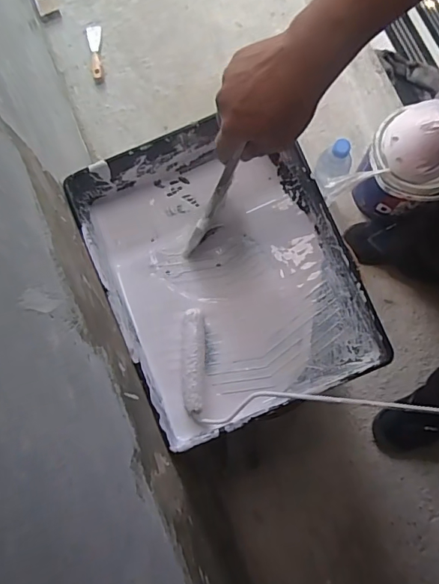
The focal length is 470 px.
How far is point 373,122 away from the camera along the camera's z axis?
120.4cm

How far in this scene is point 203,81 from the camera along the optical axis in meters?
1.223

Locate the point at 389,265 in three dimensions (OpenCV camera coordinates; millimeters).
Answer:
(390, -60, 1077)

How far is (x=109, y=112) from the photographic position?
1208 millimetres

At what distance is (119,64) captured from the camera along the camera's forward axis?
1.247m

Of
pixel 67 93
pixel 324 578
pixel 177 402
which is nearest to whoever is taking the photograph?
pixel 177 402

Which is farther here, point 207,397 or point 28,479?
point 207,397

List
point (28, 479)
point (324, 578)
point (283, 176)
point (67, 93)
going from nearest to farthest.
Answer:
1. point (28, 479)
2. point (283, 176)
3. point (324, 578)
4. point (67, 93)

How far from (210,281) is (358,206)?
2.116 feet

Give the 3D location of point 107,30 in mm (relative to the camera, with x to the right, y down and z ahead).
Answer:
(-303, -709, 1276)

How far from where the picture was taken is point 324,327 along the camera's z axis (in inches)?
22.28

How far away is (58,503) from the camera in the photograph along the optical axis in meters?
0.201

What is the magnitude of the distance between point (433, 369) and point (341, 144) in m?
0.520

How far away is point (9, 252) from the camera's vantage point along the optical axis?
28.1 cm

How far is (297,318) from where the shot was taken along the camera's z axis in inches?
22.55

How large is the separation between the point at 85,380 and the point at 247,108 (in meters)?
0.262

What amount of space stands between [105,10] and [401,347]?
1.187 meters

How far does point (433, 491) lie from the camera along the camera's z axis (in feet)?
3.171

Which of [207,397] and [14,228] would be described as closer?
[14,228]

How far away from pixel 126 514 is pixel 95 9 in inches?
55.18

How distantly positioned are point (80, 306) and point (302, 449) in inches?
28.88

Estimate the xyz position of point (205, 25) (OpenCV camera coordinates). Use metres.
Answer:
(-0.037, -0.718, 1.271)

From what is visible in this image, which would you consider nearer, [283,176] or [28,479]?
[28,479]
